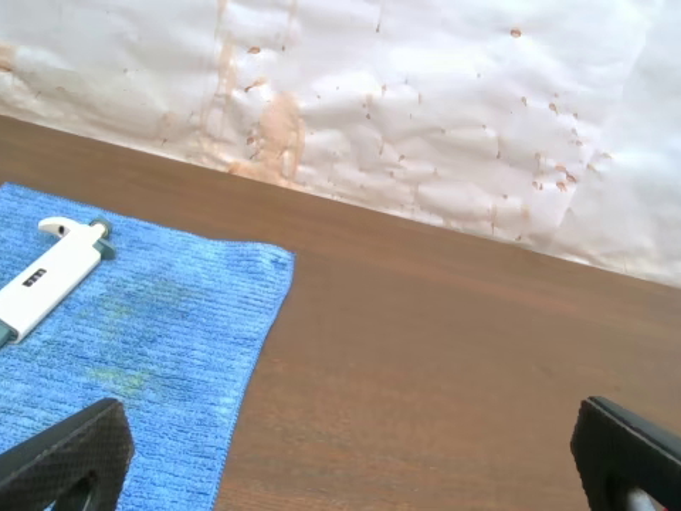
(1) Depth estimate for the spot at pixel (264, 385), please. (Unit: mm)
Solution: 324 millimeters
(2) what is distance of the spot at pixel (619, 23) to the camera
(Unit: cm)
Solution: 51.8 centimeters
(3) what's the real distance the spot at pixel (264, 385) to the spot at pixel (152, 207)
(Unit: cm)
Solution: 27.0 centimeters
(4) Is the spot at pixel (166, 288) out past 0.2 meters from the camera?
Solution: yes
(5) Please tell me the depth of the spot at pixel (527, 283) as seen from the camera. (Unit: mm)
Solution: 553 millimeters
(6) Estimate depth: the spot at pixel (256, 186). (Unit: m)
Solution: 0.608 meters
